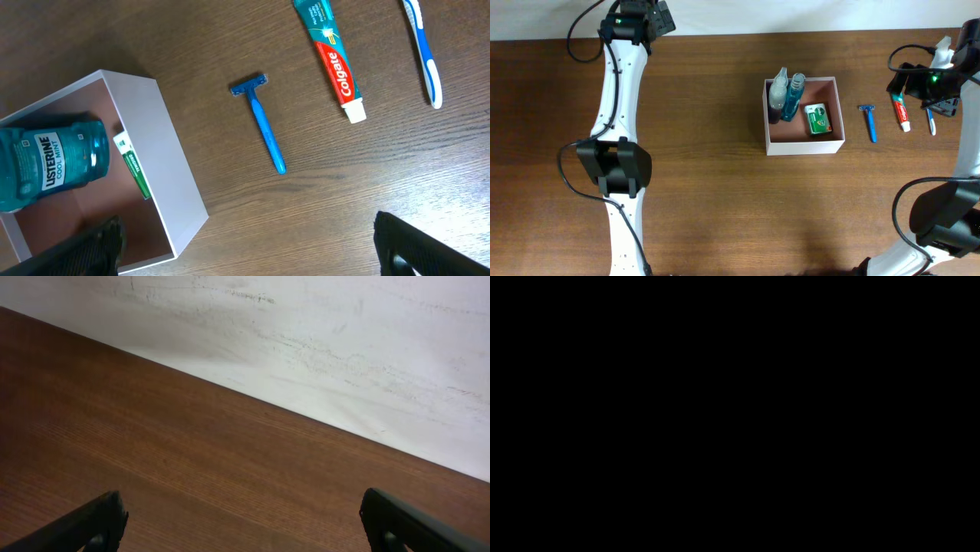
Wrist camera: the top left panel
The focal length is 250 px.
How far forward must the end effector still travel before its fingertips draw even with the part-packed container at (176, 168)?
17.4 cm
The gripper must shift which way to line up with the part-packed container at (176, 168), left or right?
Left
